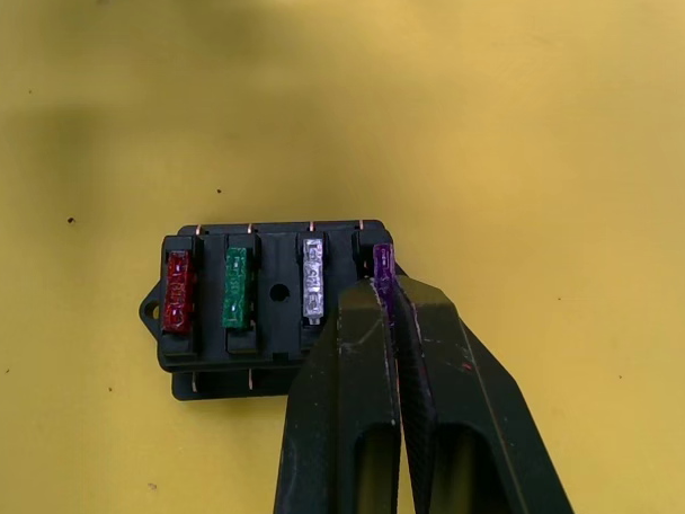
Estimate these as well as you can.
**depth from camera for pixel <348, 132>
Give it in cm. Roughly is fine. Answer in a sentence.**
Measured from the camera, pixel <348, 132> is 16 centimetres away.

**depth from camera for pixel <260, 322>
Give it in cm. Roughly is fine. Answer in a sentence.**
Measured from the camera, pixel <260, 322> is 12 centimetres away.

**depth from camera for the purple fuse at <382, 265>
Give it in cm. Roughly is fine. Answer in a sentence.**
Measured from the camera, the purple fuse at <382, 265> is 11 centimetres away.

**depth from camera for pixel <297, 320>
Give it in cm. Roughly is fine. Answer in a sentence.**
Measured from the camera, pixel <297, 320> is 12 centimetres away.

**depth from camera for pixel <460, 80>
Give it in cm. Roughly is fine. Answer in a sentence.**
Measured from the camera, pixel <460, 80> is 17 centimetres away.

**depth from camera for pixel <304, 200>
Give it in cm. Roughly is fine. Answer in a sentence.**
Measured from the camera, pixel <304, 200> is 15 centimetres away.

